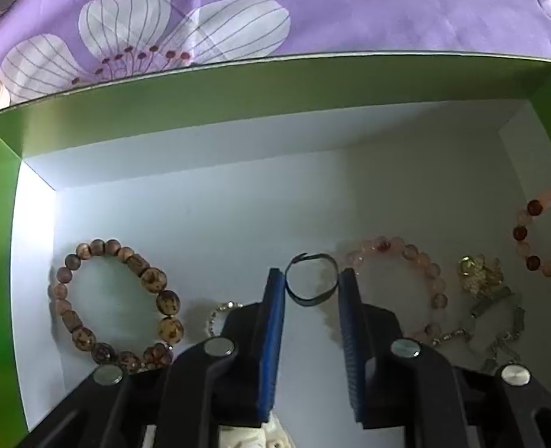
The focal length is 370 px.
Determine whether point (96, 295) is located at a distance greater than 90mm from the camera. yes
Pick the farther one: point (250, 433) or point (403, 324). point (403, 324)
Judge whether point (96, 316) lies more than 92mm away from the camera. yes
Taking depth into account, what's the distance between point (96, 316) and point (316, 290)? In mm, please. 105mm
how far away is point (344, 108) from the camera in this shot
In mm, please. 152mm
